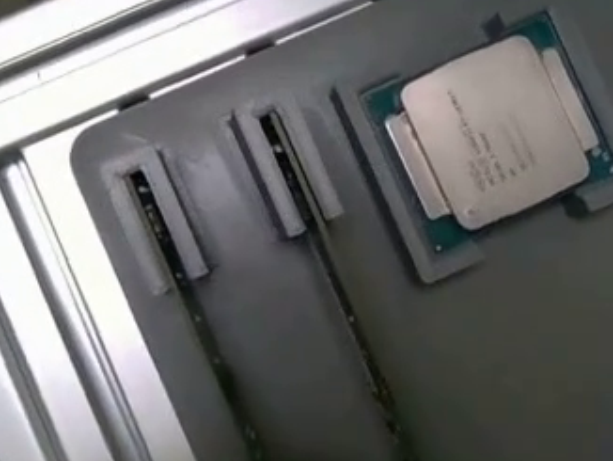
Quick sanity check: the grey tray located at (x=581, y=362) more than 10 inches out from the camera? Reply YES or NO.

NO

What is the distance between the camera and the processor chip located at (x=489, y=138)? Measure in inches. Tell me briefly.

7.8 inches from the camera.

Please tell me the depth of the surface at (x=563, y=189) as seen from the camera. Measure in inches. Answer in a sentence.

It's 7.9 inches away.

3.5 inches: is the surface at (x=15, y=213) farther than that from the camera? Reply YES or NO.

YES

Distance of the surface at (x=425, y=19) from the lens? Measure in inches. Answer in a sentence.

Its depth is about 8.3 inches.

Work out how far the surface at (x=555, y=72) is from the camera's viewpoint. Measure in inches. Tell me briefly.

7.9 inches.

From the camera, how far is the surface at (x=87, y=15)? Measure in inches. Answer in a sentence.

That's 8.1 inches.

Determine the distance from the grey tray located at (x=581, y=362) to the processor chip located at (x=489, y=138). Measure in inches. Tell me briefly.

roughly 2.7 inches

